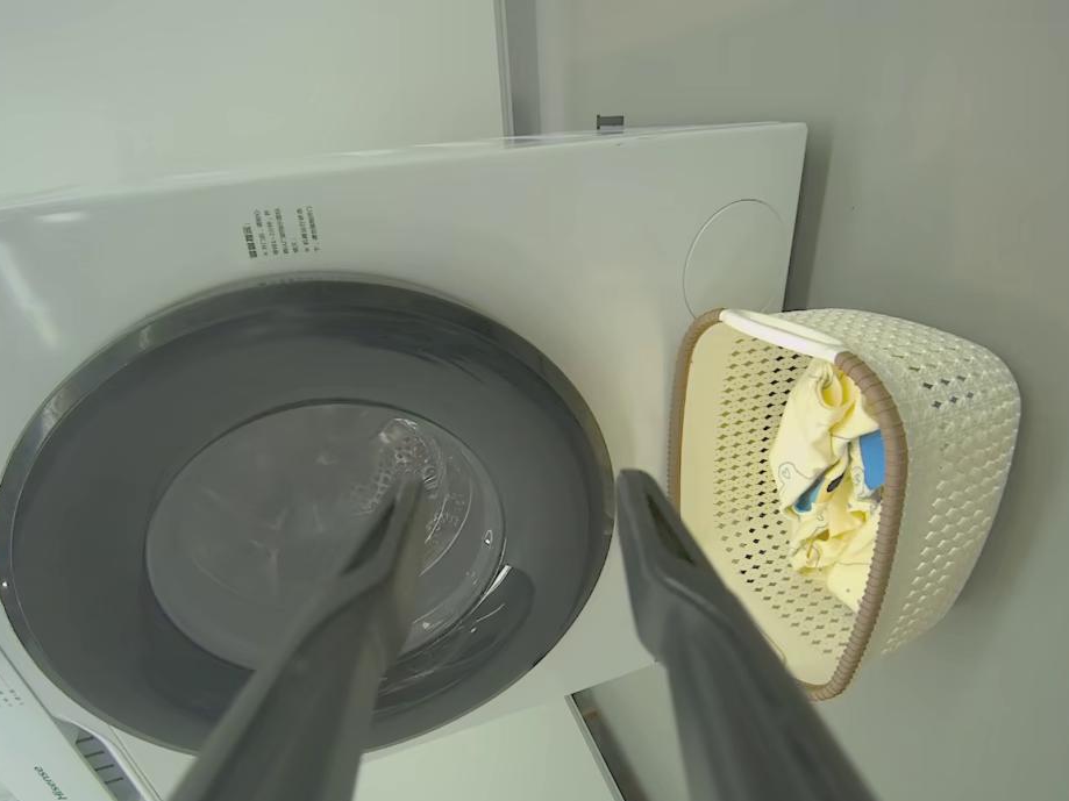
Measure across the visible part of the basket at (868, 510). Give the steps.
Physical size: about 25.2 cm
Edges: (669, 477), (988, 530)
Size in the image = sqrt((988 - 669)^2 + (530 - 477)^2) = 323 px
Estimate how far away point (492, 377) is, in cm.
43.1
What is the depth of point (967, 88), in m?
0.38
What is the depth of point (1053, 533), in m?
0.38
